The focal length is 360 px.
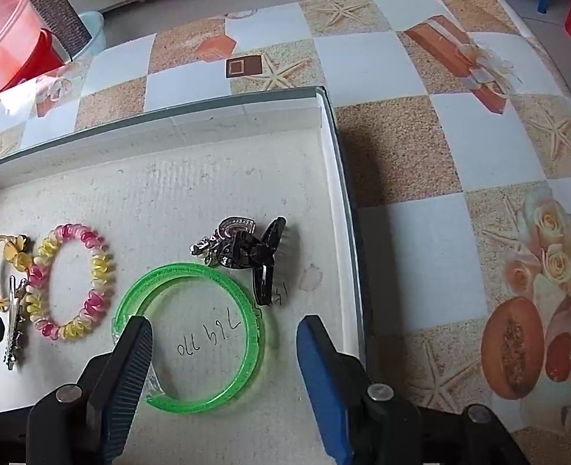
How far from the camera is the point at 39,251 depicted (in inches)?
7.35

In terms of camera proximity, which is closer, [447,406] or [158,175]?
[447,406]

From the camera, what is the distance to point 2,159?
0.621 feet

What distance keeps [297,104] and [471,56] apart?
5.85 inches

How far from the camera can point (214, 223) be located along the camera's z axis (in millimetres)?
189

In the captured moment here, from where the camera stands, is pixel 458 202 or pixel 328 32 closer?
pixel 458 202

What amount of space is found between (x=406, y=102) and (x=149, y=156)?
16.6cm

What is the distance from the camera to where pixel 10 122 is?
0.827 ft

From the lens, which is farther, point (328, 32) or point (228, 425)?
point (328, 32)

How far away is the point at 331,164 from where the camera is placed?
0.580 feet

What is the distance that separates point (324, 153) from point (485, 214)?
9.9 cm

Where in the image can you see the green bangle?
(198,339)

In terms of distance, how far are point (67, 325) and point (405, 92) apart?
0.813 ft

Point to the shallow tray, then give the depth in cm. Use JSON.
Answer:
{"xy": [338, 187], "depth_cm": 16.6}

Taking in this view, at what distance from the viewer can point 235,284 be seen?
0.556 feet

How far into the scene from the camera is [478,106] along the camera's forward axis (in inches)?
7.70

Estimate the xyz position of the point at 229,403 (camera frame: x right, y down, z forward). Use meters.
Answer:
(-0.025, 0.084, 0.159)

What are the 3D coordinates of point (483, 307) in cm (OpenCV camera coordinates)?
(10.5, 3.8, 16.3)

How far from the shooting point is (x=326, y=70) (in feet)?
0.716
